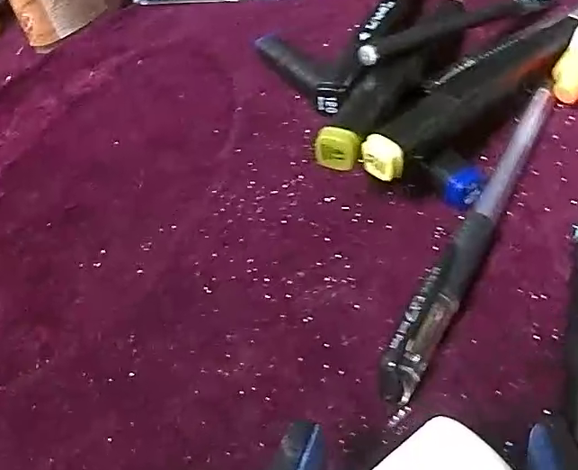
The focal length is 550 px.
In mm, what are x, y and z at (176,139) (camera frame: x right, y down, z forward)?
(-53, -44, 250)

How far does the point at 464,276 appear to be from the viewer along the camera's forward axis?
0.499 feet

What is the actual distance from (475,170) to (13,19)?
518 millimetres

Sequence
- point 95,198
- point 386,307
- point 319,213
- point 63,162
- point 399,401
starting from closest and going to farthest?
point 399,401, point 386,307, point 319,213, point 95,198, point 63,162

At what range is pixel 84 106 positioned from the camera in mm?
302

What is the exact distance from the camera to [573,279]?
0.15 meters

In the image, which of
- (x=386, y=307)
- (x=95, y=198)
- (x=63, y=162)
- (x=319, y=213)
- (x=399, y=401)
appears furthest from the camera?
(x=63, y=162)

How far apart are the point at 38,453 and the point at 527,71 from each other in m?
0.23

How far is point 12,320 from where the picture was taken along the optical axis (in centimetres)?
20.6

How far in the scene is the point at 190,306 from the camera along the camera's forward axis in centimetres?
18.3

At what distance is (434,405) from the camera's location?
5.41 inches

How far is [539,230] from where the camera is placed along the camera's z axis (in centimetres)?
16.5

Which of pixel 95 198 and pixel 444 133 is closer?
pixel 444 133

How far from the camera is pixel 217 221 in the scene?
206 mm

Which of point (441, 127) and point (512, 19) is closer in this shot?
point (441, 127)

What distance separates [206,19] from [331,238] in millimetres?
212

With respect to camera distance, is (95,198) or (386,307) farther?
(95,198)

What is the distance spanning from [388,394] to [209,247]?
0.09 meters

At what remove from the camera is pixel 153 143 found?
0.833 feet

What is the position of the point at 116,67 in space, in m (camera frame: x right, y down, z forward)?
(-0.111, -0.103, 0.323)

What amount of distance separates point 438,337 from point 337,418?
3.6cm

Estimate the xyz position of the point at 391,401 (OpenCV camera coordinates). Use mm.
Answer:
(26, 44, 140)

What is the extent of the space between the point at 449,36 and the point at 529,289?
0.12 meters
